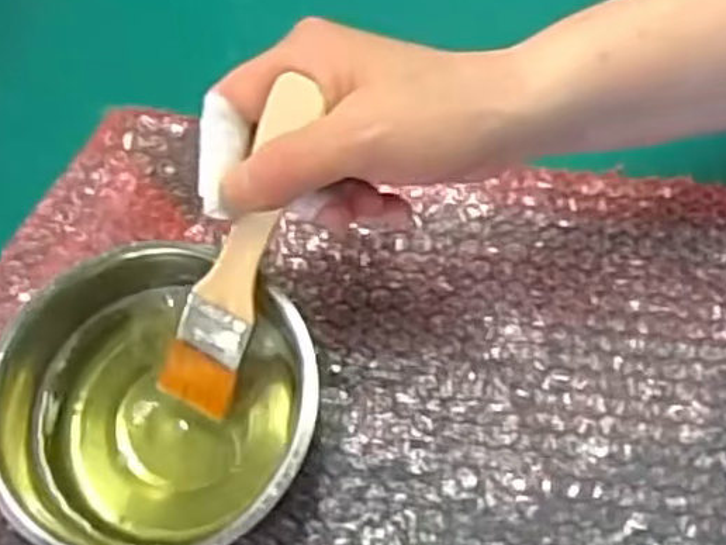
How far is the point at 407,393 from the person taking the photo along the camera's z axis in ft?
1.285

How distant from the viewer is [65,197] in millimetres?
405

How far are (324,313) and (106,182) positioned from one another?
0.118m

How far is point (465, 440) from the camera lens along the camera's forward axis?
0.383 m

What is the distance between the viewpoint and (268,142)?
0.303 m

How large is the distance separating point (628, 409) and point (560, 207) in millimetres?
103

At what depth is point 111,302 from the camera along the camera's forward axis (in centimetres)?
36.8

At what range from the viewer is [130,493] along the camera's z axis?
36.7 cm

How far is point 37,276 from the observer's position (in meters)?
0.401

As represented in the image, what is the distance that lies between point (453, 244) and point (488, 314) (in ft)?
0.129

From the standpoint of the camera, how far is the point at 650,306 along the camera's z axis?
1.314 feet

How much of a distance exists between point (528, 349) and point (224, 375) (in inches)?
5.55

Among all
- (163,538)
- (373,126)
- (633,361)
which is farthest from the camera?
(633,361)

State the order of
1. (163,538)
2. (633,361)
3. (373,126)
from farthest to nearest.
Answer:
(633,361)
(163,538)
(373,126)

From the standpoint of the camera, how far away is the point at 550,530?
0.366m

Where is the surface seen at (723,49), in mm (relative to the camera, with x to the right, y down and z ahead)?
(132, -82, 308)

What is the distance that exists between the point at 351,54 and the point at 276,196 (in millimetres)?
56

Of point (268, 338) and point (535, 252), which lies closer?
point (268, 338)

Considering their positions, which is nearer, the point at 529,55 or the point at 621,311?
the point at 529,55

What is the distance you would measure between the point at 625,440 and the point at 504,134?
162 millimetres

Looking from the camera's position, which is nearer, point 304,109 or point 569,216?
point 304,109

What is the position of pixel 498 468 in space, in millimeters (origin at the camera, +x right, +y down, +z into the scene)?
(60, 86, 377)

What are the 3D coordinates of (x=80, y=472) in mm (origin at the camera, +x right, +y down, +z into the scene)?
(-118, 84, 368)
